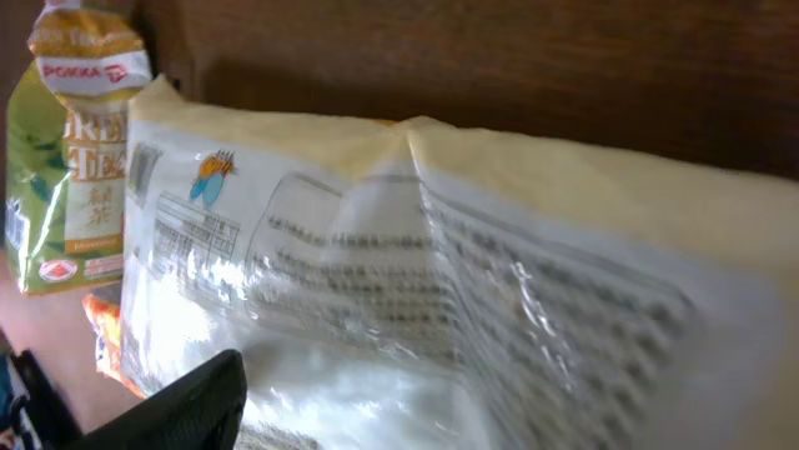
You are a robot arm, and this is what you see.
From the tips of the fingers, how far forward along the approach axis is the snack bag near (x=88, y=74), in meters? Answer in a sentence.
Looking down the gripper's axis, the fingertips are behind the snack bag near (x=88, y=74) by 0.120 m.

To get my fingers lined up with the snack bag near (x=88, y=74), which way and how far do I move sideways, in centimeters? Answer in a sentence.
To be in line with the snack bag near (x=88, y=74), the fingertips should slide 14.0 cm left.

